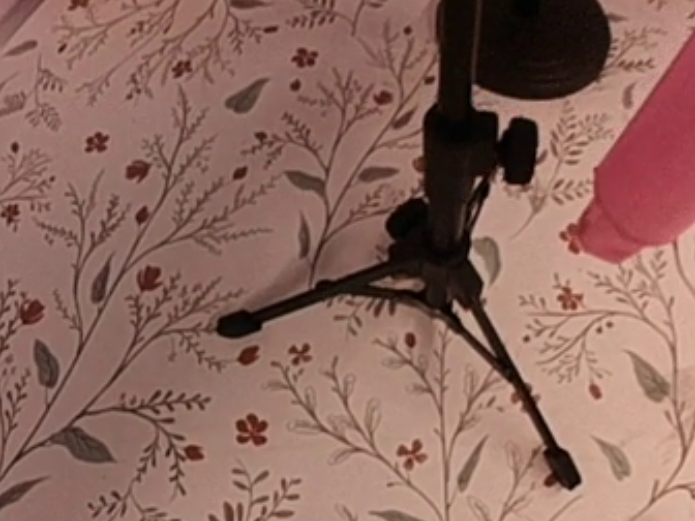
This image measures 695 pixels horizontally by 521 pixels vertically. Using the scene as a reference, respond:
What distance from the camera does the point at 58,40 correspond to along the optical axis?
47.2cm

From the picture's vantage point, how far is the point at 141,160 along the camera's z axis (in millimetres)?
415

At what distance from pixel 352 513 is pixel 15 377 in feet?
0.662

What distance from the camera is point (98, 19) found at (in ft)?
1.560

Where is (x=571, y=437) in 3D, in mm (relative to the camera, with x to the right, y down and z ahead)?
(110, 84, 324)

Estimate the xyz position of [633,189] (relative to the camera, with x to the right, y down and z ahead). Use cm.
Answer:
(7.8, -2.0, 18.2)

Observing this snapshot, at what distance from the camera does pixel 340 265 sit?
0.373 metres

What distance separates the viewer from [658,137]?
16.6 centimetres

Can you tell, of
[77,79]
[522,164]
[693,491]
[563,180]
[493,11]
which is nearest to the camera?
[522,164]

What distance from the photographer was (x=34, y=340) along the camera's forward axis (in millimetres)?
369

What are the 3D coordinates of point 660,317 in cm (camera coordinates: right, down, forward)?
(16.5, 2.7, 34.6)

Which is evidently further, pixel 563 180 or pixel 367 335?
pixel 563 180

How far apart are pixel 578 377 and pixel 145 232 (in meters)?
0.248

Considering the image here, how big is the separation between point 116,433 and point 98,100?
225 millimetres

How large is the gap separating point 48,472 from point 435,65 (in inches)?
12.89

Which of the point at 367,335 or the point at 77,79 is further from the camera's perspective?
the point at 77,79

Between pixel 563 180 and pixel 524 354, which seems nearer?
pixel 524 354

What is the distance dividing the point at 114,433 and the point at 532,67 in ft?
1.025

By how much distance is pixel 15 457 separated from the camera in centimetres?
34.0

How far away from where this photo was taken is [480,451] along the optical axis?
32.5 cm

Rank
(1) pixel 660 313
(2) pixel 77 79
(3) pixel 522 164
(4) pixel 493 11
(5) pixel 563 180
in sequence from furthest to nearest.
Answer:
1. (2) pixel 77 79
2. (4) pixel 493 11
3. (5) pixel 563 180
4. (1) pixel 660 313
5. (3) pixel 522 164

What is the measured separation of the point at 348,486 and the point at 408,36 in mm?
280

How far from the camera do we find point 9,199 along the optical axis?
0.414 m
